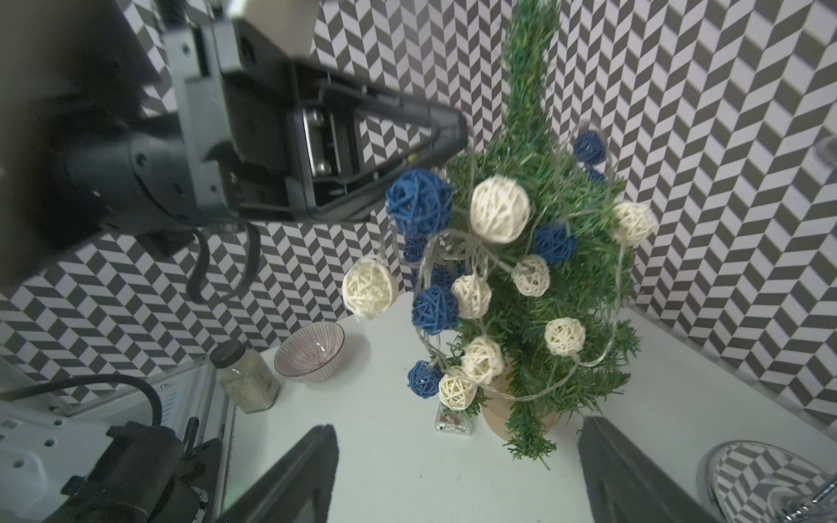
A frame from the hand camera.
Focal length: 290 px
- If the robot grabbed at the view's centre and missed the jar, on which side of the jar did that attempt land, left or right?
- right
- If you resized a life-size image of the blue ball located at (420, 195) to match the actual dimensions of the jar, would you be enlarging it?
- yes
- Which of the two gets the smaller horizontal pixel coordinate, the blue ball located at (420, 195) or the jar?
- the jar
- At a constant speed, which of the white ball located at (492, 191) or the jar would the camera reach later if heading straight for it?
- the jar
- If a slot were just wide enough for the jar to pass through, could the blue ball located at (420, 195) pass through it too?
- yes
